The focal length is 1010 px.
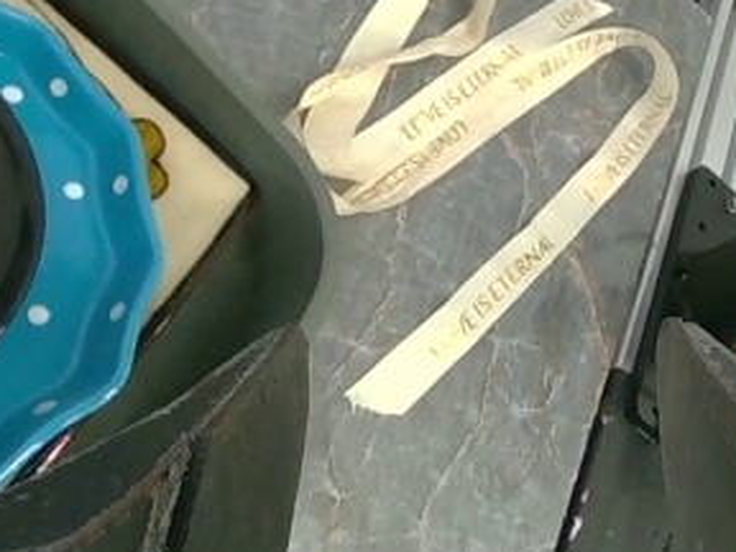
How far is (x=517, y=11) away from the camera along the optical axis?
0.61 meters

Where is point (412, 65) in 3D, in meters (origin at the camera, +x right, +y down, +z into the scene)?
(0.025, -0.116, 0.548)

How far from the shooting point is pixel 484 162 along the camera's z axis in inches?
21.81

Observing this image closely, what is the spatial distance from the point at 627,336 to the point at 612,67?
0.19m

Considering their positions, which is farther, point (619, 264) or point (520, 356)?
point (619, 264)

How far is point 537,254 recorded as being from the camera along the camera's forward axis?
552 mm

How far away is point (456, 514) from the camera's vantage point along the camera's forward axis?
47.0cm

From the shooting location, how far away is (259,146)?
0.41 metres

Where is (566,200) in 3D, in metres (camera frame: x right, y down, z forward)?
(0.116, -0.044, 0.577)

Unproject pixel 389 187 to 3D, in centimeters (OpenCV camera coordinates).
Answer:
(1.2, -4.5, 50.8)

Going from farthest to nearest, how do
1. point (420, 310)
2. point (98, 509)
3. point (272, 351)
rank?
point (420, 310) → point (272, 351) → point (98, 509)

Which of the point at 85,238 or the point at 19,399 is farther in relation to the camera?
the point at 85,238

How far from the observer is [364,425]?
1.513 ft

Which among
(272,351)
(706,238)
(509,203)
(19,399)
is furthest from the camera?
(706,238)

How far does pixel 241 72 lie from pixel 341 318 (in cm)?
12.8

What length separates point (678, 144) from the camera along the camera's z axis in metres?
0.65

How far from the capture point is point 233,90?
0.41 m

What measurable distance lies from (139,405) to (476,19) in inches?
11.97

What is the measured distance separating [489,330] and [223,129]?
18.0 cm

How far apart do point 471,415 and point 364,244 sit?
0.325ft

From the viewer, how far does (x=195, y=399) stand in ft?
0.39

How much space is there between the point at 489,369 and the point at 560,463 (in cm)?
6.2

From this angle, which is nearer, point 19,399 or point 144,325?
point 19,399
